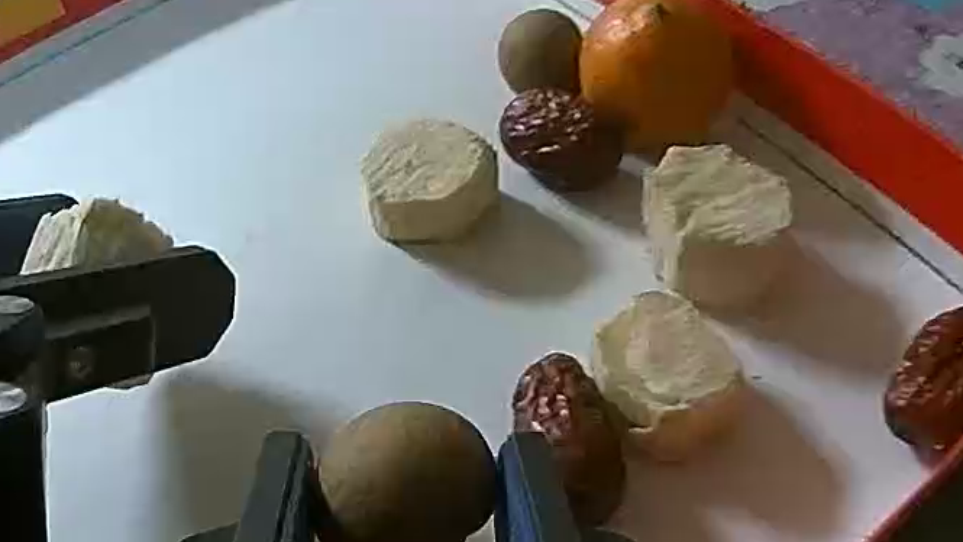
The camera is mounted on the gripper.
In a top-to-bottom list of what's in the photo, would the pale peeled chunk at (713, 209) be placed after the orange at (656, 60)?
yes
Measuring sideways from the pale peeled chunk, which edge of the frame, left or right, could a ruler reach in the shortest distance?
right
If the photo were flipped vertically, which side would the pale peeled chunk be on, right or left?
right
Hit the orange at (656, 60) from its left side, as seen in the image: would it move toward the picture's middle?
no
